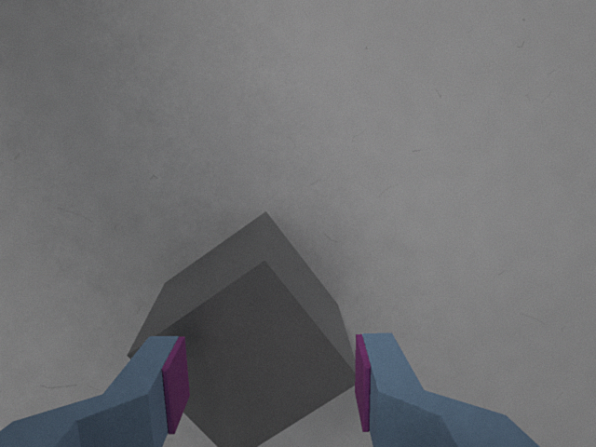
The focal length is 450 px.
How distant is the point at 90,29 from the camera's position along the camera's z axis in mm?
172

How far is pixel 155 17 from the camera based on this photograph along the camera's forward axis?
0.17m

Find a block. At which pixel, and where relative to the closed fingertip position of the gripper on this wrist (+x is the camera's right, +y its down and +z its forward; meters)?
[253,336], offset (-0.007, -0.006, 0.012)

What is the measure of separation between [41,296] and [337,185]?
14.3 cm

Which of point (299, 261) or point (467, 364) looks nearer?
point (299, 261)

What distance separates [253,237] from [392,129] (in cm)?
7.5

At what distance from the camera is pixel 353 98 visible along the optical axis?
186 mm

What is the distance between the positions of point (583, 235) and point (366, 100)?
0.401ft

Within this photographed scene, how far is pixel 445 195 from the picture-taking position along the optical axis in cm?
20.1

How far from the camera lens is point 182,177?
0.628 feet

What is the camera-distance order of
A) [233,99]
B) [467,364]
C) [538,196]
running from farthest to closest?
[467,364] > [538,196] > [233,99]

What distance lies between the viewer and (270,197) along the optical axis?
0.20m

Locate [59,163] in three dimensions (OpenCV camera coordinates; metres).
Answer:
(-0.099, -0.025, 0.186)

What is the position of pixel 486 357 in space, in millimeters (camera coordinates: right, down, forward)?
(96, 68, 228)

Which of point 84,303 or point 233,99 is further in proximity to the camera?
point 84,303

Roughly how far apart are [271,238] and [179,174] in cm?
5.2

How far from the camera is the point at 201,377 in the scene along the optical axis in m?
0.15

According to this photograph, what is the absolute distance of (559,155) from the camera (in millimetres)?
199
